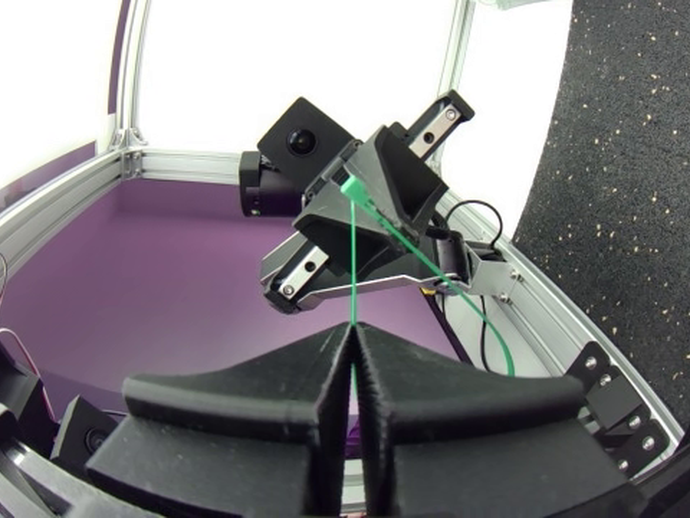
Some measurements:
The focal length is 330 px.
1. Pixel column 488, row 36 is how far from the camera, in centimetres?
Somewhere near 51.5 cm.
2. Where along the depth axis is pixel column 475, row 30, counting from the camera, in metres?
I'd estimate 0.559 m.
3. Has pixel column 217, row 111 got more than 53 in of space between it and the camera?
no
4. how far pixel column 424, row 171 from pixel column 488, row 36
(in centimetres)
About 60.1 cm, straight-line.
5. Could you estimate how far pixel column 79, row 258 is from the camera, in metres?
Depth: 1.789 m.
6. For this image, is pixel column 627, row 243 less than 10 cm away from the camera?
no
